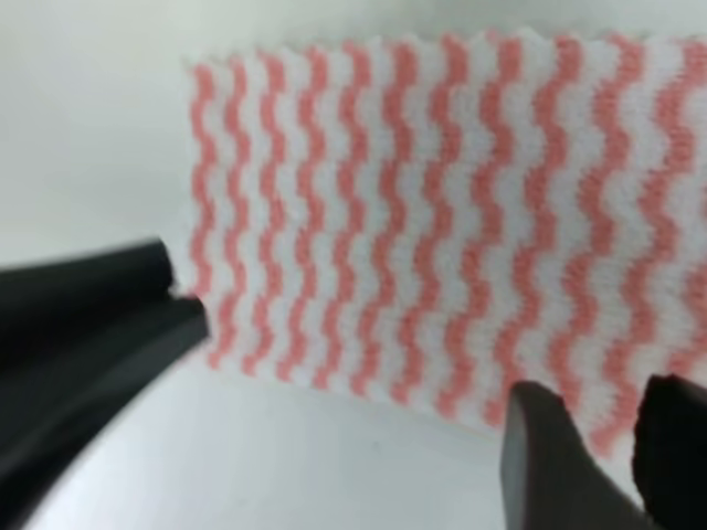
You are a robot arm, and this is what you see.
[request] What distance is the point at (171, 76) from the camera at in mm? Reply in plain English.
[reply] The point at (171, 76) sits about 243 millimetres away.
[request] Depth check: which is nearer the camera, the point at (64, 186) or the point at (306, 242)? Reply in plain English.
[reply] That would be the point at (306, 242).
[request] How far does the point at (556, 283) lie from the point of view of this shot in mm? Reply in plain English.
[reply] Estimated at 187 millimetres.
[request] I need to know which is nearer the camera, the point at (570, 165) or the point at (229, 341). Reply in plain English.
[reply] The point at (570, 165), it seems.
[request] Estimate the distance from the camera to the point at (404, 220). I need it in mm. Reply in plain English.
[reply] Looks like 204 millimetres.
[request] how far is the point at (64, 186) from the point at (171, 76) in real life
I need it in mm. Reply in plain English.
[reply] Straight line: 65 millimetres.
